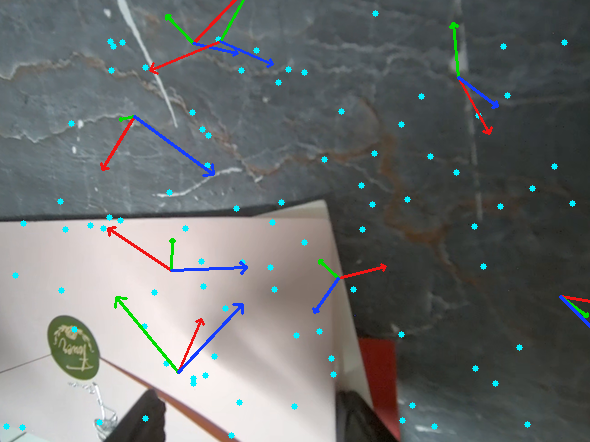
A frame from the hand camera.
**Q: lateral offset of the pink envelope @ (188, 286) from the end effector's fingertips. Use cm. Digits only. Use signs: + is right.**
-2.4

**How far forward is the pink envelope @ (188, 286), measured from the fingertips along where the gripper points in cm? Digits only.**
2.4

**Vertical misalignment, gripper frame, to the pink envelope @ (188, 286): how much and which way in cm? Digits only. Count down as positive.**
-2.4

